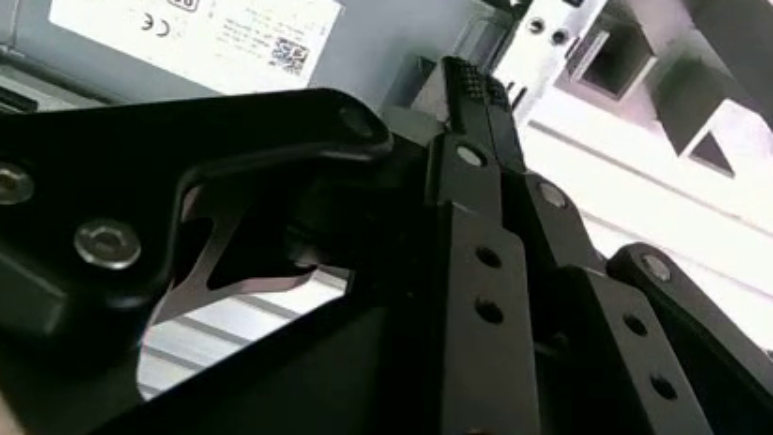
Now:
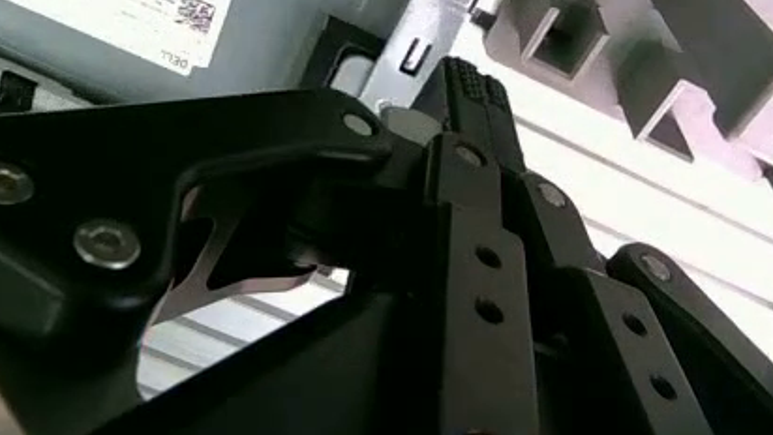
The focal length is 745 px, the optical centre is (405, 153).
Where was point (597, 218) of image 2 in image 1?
[632, 229]
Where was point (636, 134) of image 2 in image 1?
[680, 151]
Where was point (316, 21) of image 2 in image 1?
[407, 62]
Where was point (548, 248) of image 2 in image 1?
on the gripper
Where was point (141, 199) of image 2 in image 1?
on the gripper
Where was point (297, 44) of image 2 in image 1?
[387, 84]
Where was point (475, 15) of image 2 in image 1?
hidden
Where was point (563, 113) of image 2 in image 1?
[602, 128]
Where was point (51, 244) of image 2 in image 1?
on the gripper
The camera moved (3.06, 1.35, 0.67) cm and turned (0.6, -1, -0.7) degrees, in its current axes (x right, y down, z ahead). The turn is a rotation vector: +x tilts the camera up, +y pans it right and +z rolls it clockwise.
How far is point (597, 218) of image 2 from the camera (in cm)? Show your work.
Same point in image 1: (632, 229)
Lens distortion: small
Corrected for the turn = (632, 229) rotated by (-0.6, 1, 0.7) degrees = (646, 240)
Shift in x = 646 − 597 = 49 px
Pixels from centre = 646 − 405 = 241 px
Depth = (focal length × move right − pixels from centre × move ahead) / shift = (745 × 3.06 − 241 × 0.67) / 49 = (2279.7 − 161.47) / 49 = 2118.23 / 49 = 43.2 cm
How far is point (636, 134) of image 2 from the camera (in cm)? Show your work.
Same point in image 1: (680, 151)
Lens distortion: small
Corrected for the turn = (680, 151) rotated by (-0.6, 1, 0.7) degrees = (695, 162)
Shift in x = 695 − 636 = 59 px
Pixels from centre = 695 − 405 = 290 px
Depth = (focal length × move right − pixels from centre × move ahead) / shift = (745 × 3.06 − 290 × 0.67) / 59 = (2279.7 − 194.3) / 59 = 2085.4 / 59 = 35.3 cm
